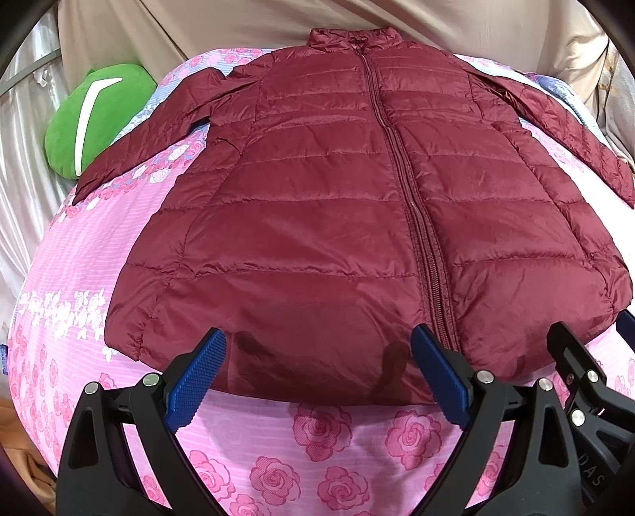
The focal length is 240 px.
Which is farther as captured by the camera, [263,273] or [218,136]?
[218,136]

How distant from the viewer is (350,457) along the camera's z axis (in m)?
0.103

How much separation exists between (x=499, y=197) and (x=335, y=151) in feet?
0.562

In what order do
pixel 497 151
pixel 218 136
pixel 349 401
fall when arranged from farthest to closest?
pixel 218 136 > pixel 497 151 > pixel 349 401

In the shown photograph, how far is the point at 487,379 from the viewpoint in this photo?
0.200ft

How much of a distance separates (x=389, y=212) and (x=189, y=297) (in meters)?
0.160

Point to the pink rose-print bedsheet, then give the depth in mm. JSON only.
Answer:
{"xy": [317, 444], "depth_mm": 110}

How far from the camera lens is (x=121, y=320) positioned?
0.451 feet

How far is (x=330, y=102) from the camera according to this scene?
0.944 feet

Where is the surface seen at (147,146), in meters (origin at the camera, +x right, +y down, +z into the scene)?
(-0.313, -0.206, 0.334)

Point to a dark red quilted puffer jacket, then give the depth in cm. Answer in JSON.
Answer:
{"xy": [337, 206], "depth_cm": 19.0}

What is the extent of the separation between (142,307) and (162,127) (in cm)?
37.5

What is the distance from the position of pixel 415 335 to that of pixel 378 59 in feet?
1.491

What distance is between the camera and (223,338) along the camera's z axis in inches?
4.38

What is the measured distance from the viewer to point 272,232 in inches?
6.97

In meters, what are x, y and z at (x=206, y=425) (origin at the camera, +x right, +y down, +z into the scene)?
(-0.072, 0.110, 0.120)

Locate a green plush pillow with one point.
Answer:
[99,118]

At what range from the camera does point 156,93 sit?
0.380 meters

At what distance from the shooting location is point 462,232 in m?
0.166

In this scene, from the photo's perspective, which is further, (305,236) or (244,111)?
(244,111)
